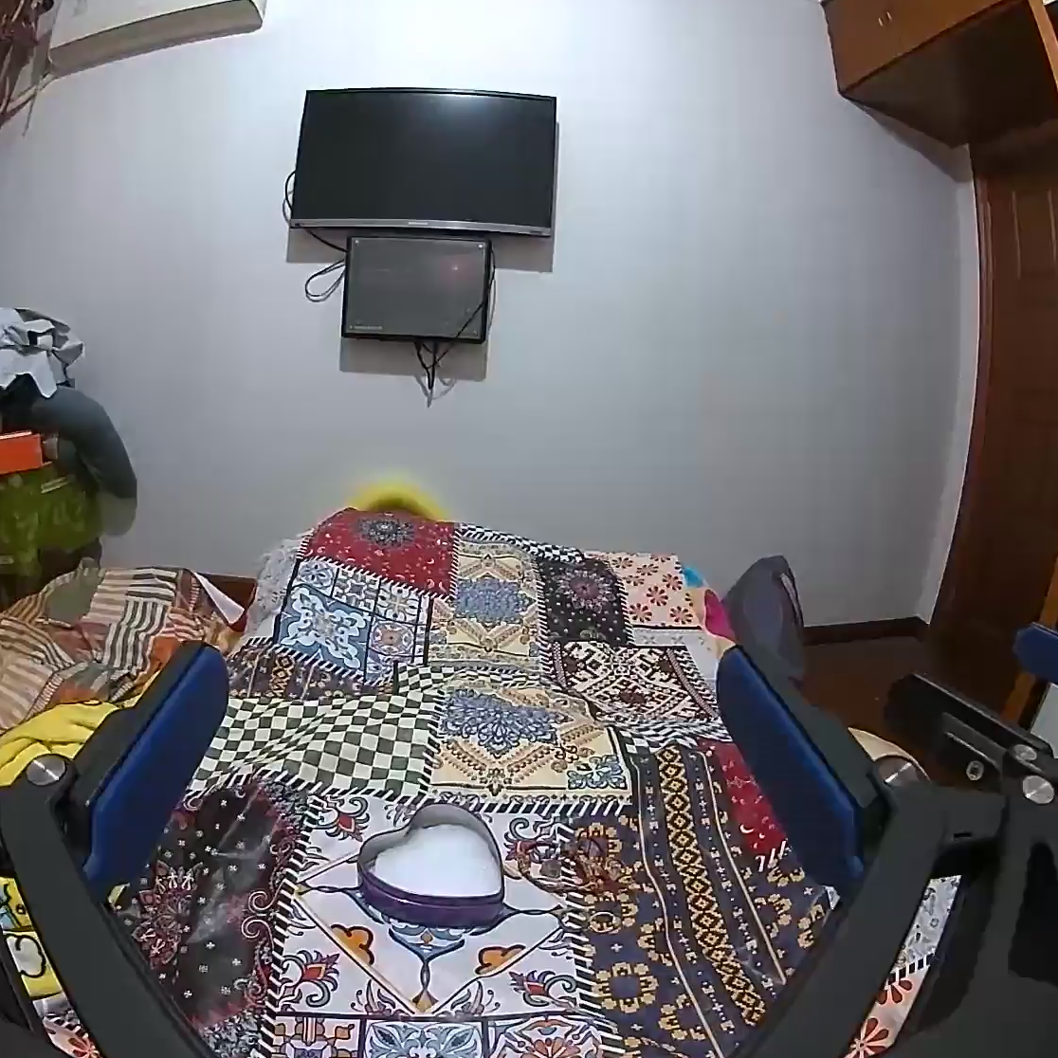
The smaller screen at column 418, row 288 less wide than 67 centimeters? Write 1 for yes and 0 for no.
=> 1
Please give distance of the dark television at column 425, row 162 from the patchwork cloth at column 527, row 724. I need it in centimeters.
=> The distance is about 146.4 centimeters.
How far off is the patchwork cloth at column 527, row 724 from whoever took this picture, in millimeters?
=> 517 millimeters or so.
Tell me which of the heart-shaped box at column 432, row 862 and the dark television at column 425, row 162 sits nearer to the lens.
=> Pretty sure it's the heart-shaped box.
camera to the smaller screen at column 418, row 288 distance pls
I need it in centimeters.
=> Looks like 152.0 centimeters.
